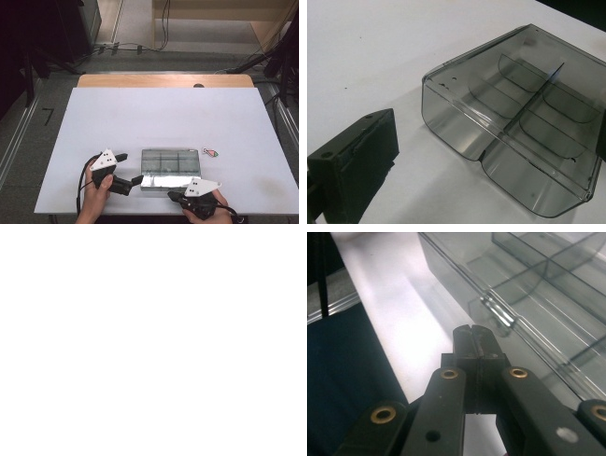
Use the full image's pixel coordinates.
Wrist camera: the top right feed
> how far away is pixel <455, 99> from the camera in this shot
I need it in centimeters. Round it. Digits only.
13
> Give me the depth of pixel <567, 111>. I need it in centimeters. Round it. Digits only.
21
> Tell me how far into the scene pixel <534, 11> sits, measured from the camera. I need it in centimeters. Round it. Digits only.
44
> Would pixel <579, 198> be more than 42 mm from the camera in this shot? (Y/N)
Y
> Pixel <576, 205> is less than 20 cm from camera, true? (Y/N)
Y
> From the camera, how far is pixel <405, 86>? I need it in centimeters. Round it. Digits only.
20
